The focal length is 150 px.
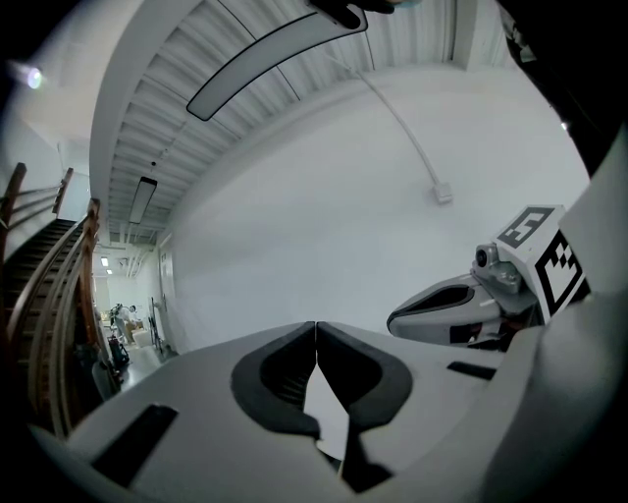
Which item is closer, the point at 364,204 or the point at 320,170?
the point at 364,204

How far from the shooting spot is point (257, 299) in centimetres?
100.2

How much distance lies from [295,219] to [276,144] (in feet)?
2.30

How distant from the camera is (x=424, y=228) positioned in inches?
23.84

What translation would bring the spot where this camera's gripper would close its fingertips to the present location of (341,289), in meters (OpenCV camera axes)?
(0.139, 0.146, 0.648)

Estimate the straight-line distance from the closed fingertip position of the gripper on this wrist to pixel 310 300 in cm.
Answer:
75.4

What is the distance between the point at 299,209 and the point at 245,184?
24.95 inches

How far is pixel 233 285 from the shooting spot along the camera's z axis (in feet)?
3.70

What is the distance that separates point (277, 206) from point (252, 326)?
909mm

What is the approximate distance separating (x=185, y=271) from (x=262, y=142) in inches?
70.90

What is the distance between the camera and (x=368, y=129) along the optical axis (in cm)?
72.8

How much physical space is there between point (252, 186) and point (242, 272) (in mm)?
696

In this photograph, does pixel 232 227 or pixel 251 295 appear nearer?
pixel 251 295

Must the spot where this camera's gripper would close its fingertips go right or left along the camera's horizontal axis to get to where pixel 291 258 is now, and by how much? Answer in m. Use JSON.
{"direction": "left", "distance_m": 0.143}

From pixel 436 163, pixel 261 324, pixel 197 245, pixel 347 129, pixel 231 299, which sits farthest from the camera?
pixel 197 245

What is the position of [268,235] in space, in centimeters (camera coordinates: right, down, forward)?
(-31.2, -11.2, 98.5)

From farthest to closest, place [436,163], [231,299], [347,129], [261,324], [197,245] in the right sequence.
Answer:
[197,245]
[231,299]
[261,324]
[347,129]
[436,163]

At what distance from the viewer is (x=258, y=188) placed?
3.482 ft

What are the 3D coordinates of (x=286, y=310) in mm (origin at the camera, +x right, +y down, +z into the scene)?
(-178, 378, 895)

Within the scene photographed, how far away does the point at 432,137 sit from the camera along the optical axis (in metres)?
0.57

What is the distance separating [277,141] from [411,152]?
3.228 ft

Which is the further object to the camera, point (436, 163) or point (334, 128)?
point (334, 128)

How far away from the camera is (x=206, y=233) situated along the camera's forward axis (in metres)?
1.36

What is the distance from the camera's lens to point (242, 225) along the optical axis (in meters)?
1.11

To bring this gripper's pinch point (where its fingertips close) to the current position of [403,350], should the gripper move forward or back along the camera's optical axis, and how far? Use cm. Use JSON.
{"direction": "back", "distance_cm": 5.3}

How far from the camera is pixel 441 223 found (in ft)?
1.87

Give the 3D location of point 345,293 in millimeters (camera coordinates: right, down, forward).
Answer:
(166, 218, 748)
